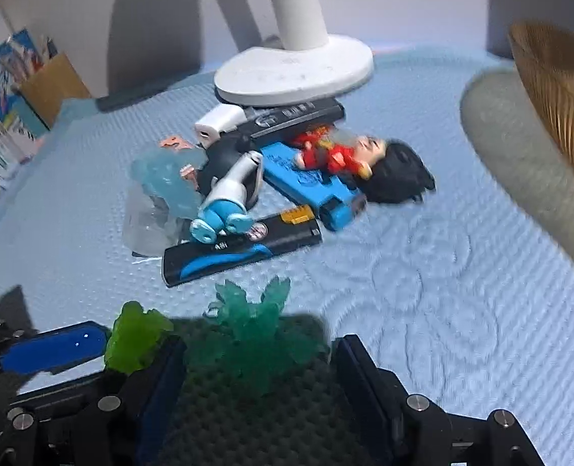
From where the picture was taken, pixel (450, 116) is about 200 mm away.
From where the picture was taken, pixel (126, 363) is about 109 mm away.
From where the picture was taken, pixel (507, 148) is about 171 mm away.
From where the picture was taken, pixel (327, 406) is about 108 mm away.
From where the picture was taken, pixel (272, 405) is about 112 mm away.
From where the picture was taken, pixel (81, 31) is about 331 mm away.
